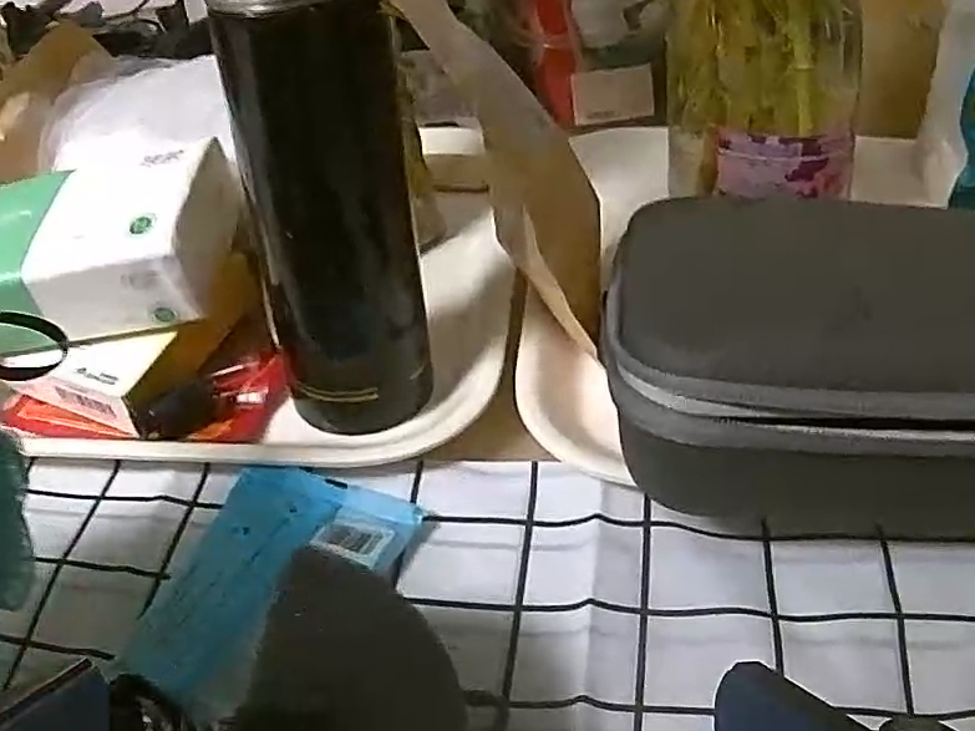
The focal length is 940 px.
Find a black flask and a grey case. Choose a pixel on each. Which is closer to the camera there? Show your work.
Black flask: pixel (311, 138), depth ≈ 32.0 cm
Grey case: pixel (866, 350), depth ≈ 28.6 cm
Compare the depths: 28.6 < 32.0
Closer to the camera: grey case
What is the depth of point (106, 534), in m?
0.382
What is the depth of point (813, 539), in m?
0.332
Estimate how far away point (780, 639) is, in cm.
30.0
